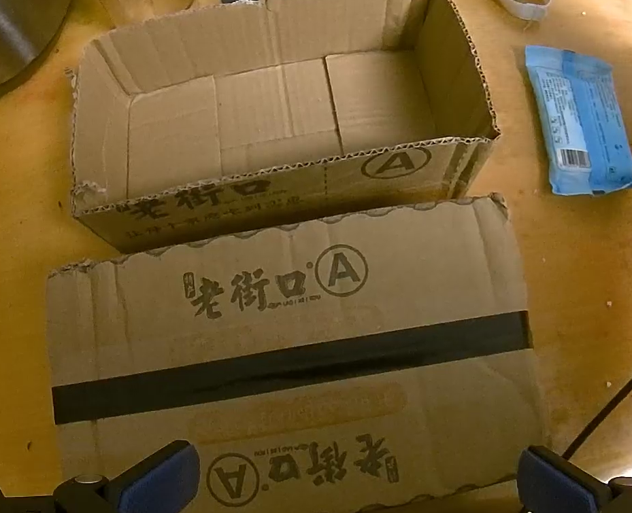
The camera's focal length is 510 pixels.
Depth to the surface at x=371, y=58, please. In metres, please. 0.349 metres
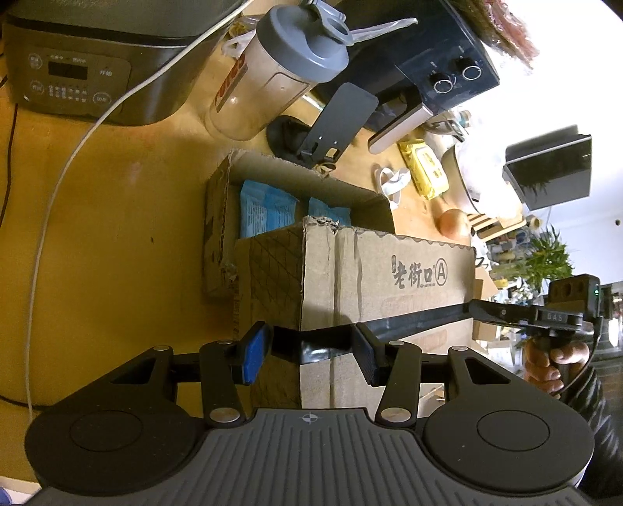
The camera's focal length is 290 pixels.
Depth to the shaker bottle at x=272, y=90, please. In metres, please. 0.233 metres
